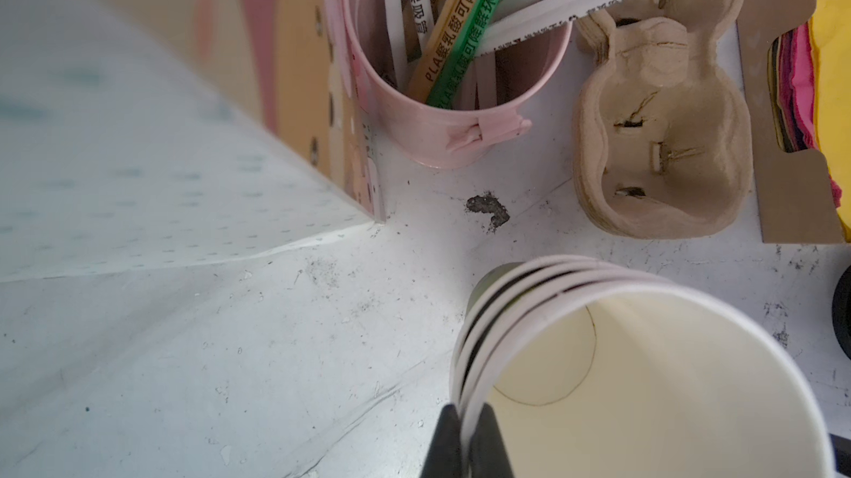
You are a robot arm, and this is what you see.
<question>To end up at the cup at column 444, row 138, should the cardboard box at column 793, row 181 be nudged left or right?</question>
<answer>left</answer>
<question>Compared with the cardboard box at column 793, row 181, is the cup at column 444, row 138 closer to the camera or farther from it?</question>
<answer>closer</answer>
